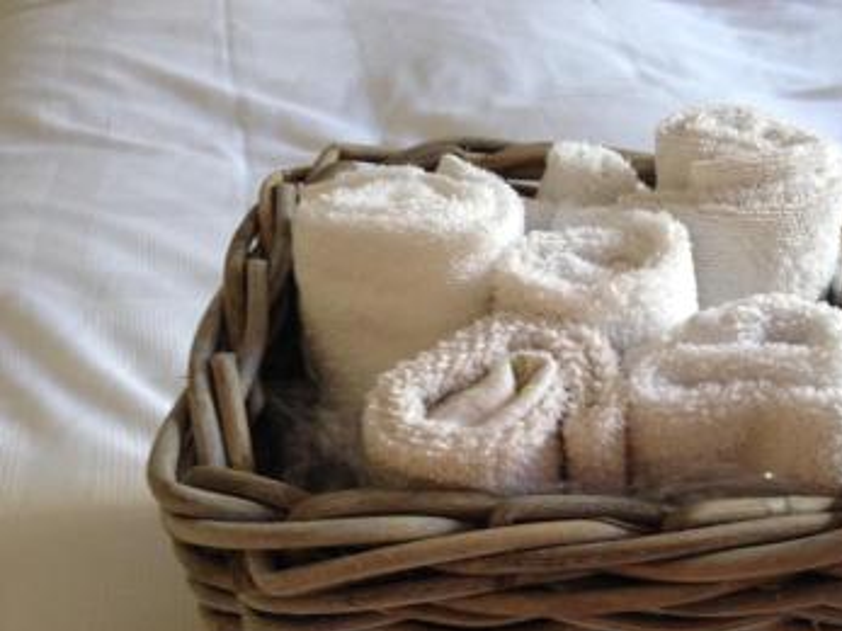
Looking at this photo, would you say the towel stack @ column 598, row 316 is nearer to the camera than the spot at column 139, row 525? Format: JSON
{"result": true}

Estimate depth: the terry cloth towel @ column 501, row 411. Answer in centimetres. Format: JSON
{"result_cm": 56.3}

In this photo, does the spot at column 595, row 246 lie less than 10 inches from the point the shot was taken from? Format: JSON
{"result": false}

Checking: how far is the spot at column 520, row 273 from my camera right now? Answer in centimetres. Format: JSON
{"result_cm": 61.0}

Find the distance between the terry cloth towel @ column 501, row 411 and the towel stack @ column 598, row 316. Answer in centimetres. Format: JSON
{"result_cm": 5.2}

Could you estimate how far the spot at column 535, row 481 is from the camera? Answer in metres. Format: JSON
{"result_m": 0.559}

